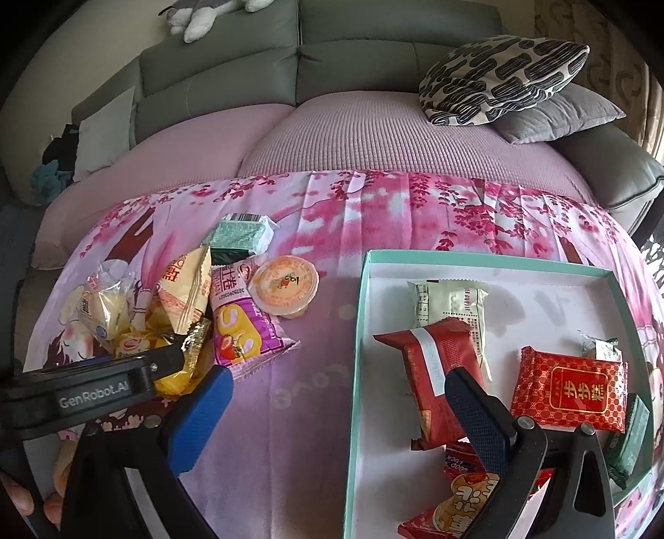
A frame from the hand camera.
- Find a pink cartoon-print cloth. Give the pixel, then the depth in centimetres. Not visible? Then just say "absent".
- (315, 407), 14.9 cm
- At which pixel can you see a white packet, and how far away, in centimetres? Not visible? Then just say "absent".
- (449, 307), 16.2 cm
- Do you have the jelly cup in sight? (yes/no)
- yes
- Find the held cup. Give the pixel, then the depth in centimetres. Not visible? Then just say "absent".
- absent
- How far is the pink sofa seat @ (374, 136) from me, looking through this camera? Not visible? Then just say "absent".
- about 38.9 cm
